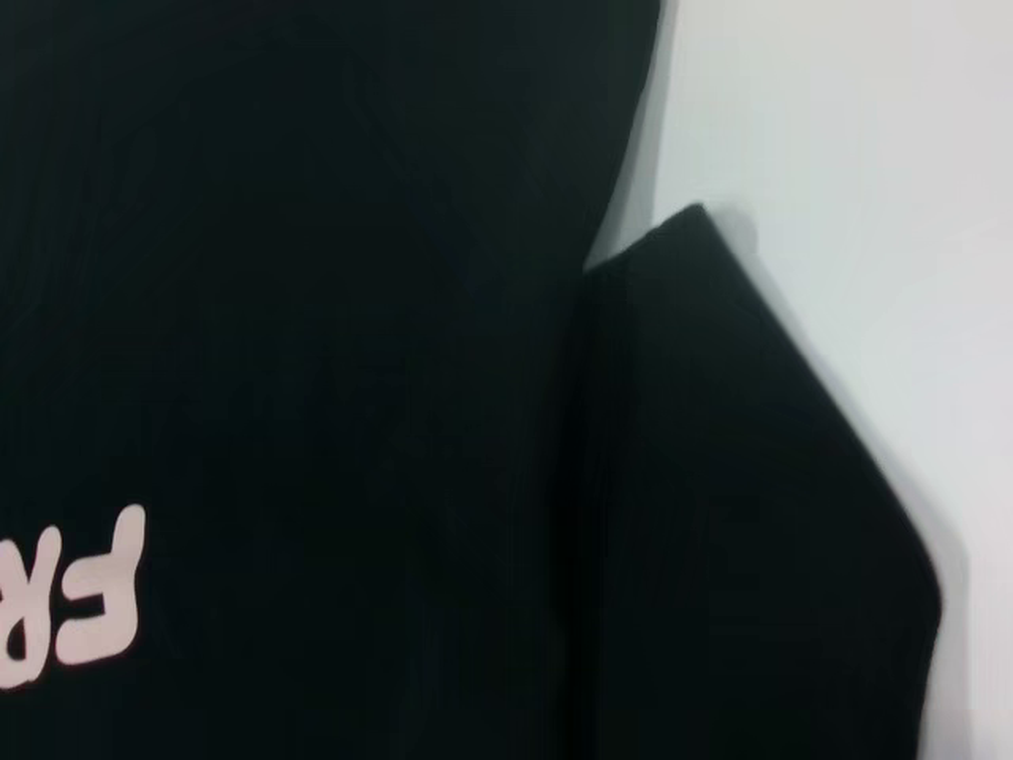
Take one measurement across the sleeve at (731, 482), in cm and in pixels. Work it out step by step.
Actual size ≈ 7.5 cm
Endpoints: (562, 482), (888, 482)
Size in pixels = 888 - 562 = 326 px
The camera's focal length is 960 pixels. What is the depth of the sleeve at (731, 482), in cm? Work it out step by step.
Distance = focal length · actual size / size in pixels = 960 · 7.5 / 326 = 22.1 cm
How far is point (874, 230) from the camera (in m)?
0.23
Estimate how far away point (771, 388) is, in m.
0.22
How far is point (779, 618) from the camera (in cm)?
20.4
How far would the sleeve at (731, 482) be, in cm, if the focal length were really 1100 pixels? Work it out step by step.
Distance = focal length · actual size / size in pixels = 1100 · 7.5 / 326 = 25.3 cm
